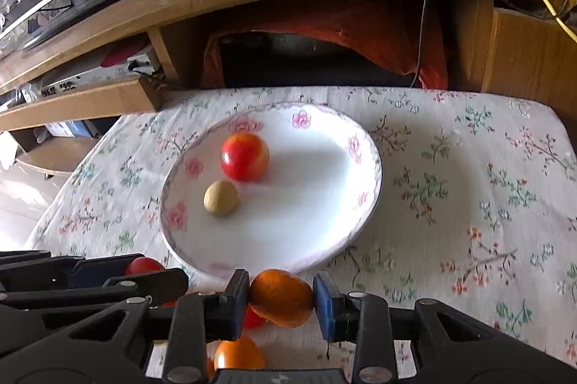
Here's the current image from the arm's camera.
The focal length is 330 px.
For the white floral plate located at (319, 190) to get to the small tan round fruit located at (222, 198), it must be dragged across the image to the left.
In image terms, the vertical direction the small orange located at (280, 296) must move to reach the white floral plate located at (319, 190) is up.
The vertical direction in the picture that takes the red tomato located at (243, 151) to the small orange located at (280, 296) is down.
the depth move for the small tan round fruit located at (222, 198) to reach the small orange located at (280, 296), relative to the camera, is closer
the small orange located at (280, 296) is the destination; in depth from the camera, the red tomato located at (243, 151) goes closer
